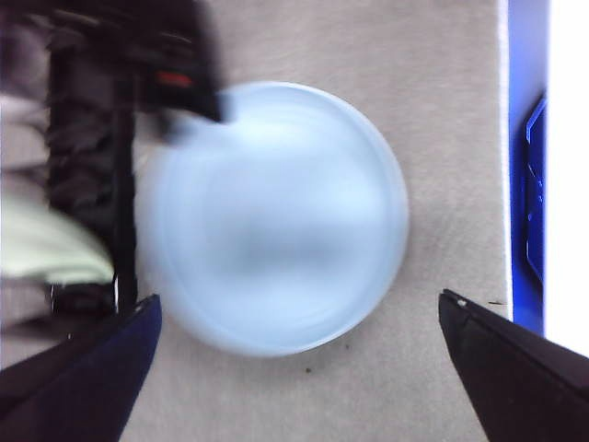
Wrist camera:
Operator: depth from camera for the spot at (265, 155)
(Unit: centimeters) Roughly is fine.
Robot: 36 centimeters
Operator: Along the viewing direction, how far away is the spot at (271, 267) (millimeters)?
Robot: 370 millimeters
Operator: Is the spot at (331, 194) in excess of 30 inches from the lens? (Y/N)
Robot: N
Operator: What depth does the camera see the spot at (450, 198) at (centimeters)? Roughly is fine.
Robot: 31 centimeters
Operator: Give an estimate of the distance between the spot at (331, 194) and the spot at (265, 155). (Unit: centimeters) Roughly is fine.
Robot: 7 centimeters
